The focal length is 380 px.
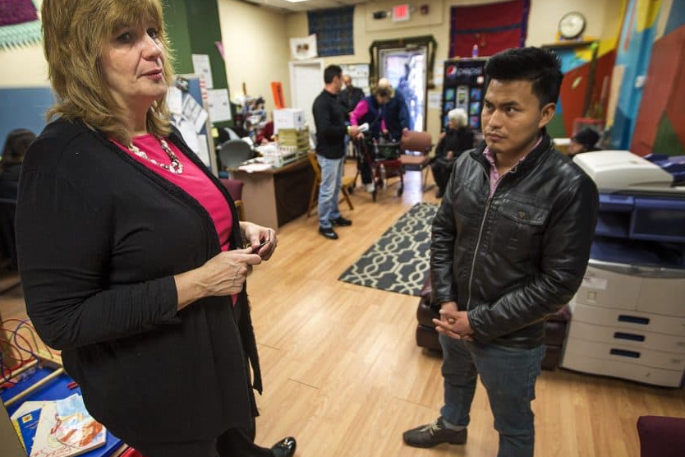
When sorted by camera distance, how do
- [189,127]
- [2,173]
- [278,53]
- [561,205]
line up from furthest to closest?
[278,53], [189,127], [2,173], [561,205]

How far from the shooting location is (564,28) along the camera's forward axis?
579 cm

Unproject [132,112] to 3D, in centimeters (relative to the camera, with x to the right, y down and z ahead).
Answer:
(-48, -26, 87)

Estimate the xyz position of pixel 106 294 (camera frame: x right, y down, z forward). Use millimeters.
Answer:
(-463, 130, 746)

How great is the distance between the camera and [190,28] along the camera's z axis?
5030 mm

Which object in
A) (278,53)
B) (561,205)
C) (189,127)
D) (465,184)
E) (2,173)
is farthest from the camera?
(278,53)

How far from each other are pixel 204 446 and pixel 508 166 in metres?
1.20

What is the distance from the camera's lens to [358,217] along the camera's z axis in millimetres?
4899

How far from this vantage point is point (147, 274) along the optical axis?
0.79m

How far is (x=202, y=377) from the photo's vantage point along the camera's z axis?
35.7 inches

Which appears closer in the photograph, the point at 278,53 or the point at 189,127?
the point at 189,127

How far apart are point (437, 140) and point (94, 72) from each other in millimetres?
7090

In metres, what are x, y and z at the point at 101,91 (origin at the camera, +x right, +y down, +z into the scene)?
(-0.50, -0.28, 0.79)

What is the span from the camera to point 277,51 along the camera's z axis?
7817mm

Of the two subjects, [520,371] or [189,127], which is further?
[189,127]

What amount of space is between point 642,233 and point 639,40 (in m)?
3.35

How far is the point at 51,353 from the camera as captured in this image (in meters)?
1.91

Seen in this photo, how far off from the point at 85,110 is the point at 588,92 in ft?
22.7

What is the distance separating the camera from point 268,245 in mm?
1104

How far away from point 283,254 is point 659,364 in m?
2.98

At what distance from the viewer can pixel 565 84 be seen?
596 cm

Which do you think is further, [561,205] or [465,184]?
[465,184]

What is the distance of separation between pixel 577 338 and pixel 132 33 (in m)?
2.37
